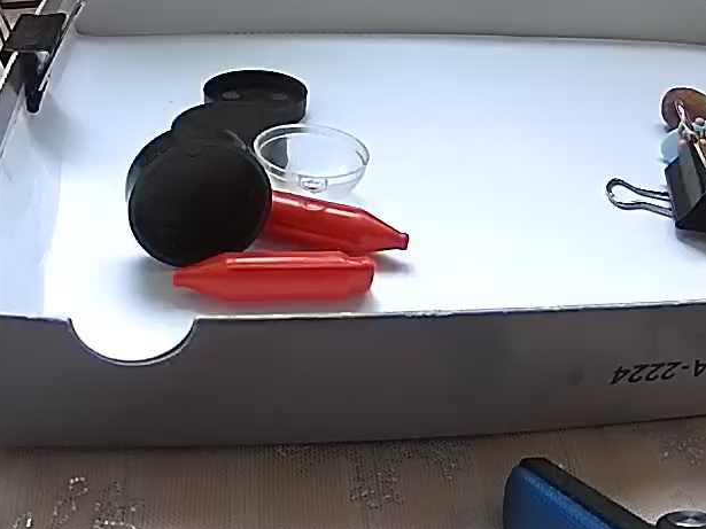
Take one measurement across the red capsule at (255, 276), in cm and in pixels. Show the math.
Actual size ≈ 4.6 cm
Endpoints: (173, 276), (373, 276)
Apparent size = 373 - 173 = 200 px
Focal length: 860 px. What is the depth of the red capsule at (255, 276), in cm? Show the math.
Depth = focal length · actual size / apparent size = 860 · 4.6 / 200 = 19.8 cm
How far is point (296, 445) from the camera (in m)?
0.161
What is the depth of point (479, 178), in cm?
24.3
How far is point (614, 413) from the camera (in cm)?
16.0
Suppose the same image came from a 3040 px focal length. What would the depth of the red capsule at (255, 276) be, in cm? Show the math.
Depth = focal length · actual size / apparent size = 3040 · 4.6 / 200 = 69.9 cm
